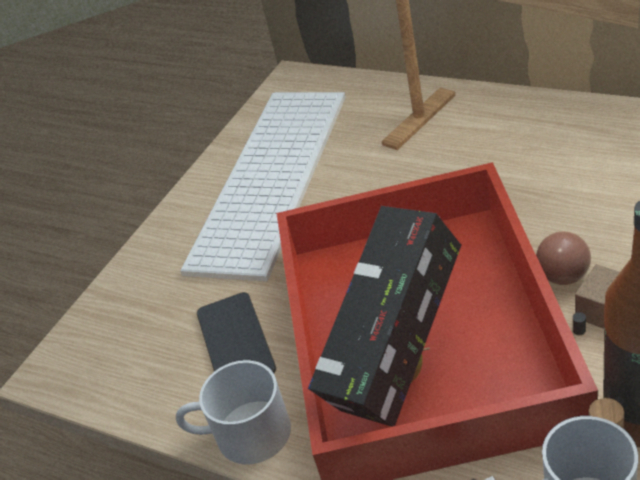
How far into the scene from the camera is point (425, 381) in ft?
3.58

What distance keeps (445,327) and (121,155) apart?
205.8cm

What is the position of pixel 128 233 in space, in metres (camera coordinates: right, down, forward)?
(-0.556, -0.019, 2.700)

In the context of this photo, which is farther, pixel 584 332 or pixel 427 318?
pixel 584 332

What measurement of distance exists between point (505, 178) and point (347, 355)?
48.1cm

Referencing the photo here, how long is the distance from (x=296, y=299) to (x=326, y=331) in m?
0.08

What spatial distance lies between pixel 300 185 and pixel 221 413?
1.382 feet

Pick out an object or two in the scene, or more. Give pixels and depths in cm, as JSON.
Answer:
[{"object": "cap", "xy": [579, 323], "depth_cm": 108.7}, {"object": "keyboard", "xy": [264, 187], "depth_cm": 140.4}]

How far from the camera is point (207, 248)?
4.354 ft

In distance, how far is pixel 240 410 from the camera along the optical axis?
1.11m

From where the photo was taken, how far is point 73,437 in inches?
85.56

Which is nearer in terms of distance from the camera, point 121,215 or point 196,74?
point 121,215

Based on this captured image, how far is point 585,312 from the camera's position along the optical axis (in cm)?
110.2

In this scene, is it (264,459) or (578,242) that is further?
(578,242)

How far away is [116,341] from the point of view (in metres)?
1.24

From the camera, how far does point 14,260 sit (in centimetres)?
270.8

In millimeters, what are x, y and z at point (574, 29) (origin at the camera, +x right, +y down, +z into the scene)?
(379, -314, 1387)

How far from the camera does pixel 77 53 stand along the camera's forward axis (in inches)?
141.08
